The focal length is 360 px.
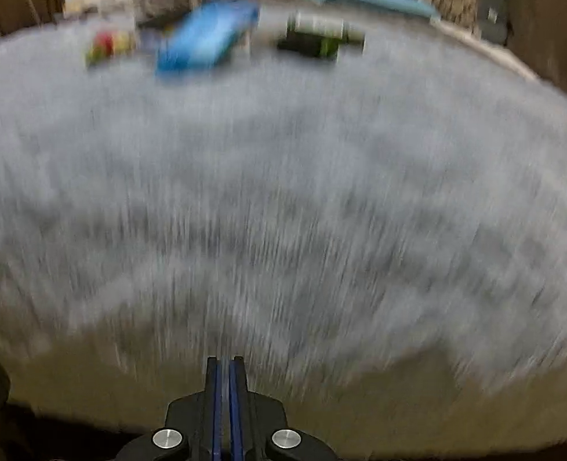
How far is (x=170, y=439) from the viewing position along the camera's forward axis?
2.58 inches

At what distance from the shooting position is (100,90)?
217 mm

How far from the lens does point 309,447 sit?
6.9 cm

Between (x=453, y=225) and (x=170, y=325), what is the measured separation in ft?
0.409

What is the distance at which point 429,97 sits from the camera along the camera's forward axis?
229mm

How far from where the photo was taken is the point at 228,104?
180 mm

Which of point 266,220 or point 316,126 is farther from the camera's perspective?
point 316,126

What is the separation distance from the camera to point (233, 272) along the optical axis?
13.2 cm

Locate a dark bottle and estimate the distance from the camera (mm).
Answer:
[319, 37], 256 mm

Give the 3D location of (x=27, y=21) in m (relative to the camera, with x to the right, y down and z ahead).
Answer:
(-1.176, -1.128, 1.208)

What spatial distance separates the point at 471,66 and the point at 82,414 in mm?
648

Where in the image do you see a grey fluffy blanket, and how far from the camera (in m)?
(250,203), 0.139 m

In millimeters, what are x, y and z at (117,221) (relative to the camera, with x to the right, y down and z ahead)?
(-66, -5, 133)

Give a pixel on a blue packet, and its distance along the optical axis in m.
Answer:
(206, 37), 0.215 m

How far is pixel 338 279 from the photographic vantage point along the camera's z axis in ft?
0.436

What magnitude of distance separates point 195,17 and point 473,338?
0.886 ft

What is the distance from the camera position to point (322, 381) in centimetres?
13.5

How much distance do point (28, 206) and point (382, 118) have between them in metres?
0.184

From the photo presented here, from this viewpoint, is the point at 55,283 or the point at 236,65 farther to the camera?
the point at 236,65

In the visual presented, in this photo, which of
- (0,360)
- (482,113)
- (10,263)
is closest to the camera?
(10,263)
